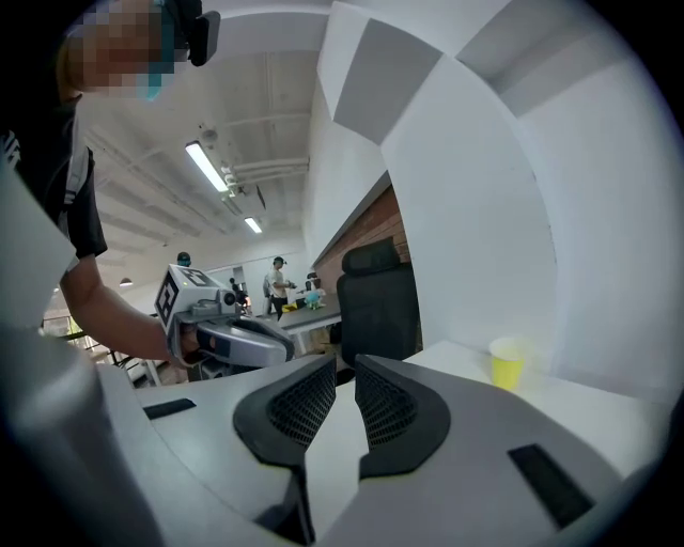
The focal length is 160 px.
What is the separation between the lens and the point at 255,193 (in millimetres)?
2586

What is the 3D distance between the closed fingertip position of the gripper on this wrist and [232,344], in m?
0.104

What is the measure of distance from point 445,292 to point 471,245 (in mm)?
155

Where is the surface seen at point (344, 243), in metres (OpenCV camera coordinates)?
(0.016, -0.366, 1.749)

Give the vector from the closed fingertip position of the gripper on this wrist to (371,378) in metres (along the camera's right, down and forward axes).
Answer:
(0.024, 0.008, -0.021)

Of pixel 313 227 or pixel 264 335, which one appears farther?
pixel 313 227

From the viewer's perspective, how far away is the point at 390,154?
0.478 m

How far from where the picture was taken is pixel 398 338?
0.688m

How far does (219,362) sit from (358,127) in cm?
76.3

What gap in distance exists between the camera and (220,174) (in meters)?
1.791

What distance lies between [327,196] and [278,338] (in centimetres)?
164.9

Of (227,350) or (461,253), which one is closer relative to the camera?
(227,350)

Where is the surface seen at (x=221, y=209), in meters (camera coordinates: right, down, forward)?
(-3.158, -1.726, 3.418)

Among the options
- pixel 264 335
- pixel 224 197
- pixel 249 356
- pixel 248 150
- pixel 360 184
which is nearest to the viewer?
pixel 249 356

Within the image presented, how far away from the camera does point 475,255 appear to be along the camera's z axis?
296 millimetres

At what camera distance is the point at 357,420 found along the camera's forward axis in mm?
227

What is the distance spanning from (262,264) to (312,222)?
263.1 centimetres

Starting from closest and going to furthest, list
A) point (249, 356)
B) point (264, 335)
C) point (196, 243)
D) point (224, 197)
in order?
1. point (249, 356)
2. point (264, 335)
3. point (224, 197)
4. point (196, 243)

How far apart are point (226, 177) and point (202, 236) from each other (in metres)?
3.658

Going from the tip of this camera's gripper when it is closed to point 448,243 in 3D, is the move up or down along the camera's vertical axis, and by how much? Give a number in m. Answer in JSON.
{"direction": "up", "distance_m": 0.138}

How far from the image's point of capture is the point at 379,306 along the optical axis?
2.531ft

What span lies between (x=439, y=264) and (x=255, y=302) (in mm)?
5068

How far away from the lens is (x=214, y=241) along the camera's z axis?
4270 mm

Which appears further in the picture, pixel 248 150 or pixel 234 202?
pixel 234 202

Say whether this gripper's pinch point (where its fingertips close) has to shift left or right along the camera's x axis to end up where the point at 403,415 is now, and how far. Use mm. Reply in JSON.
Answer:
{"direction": "right", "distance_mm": 35}

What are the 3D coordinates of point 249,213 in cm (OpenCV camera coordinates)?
(-211.5, -142.6, 319.0)

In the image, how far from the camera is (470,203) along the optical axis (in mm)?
275
